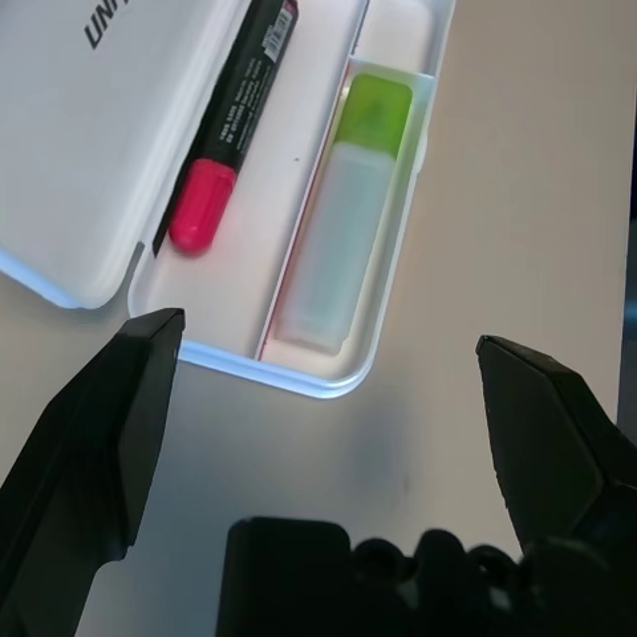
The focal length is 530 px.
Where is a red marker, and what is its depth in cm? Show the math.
Location: (246, 82)
Edges: (206, 114), (254, 131)
Size in pixels = √((254 - 206)² + (131 - 114)²) = 51 px
Physical size ≈ 1.9 cm
Distance from the camera = focal length × physical size / size in pixels = 530 × 1.9 / 51 = 19.7 cm
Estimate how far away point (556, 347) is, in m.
0.187
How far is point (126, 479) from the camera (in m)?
0.083
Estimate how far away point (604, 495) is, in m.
0.075
